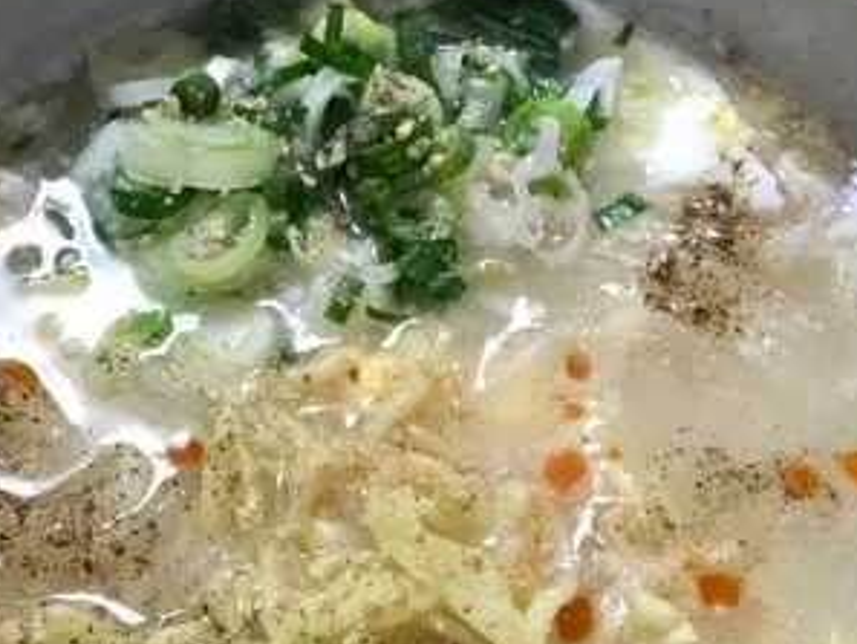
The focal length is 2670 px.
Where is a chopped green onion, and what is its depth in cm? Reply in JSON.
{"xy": [200, 154], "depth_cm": 36.7}
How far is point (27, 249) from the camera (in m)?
0.37
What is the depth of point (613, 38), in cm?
38.6
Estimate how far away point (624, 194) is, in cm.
37.6
